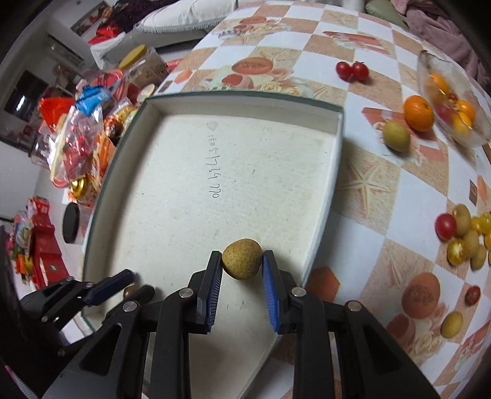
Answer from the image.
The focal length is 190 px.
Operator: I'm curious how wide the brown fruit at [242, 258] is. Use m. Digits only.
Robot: 0.024
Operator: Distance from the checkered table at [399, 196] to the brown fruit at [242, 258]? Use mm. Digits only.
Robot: 134
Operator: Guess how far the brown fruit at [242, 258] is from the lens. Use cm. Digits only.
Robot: 10.7
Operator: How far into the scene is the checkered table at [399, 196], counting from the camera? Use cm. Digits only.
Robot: 11.3
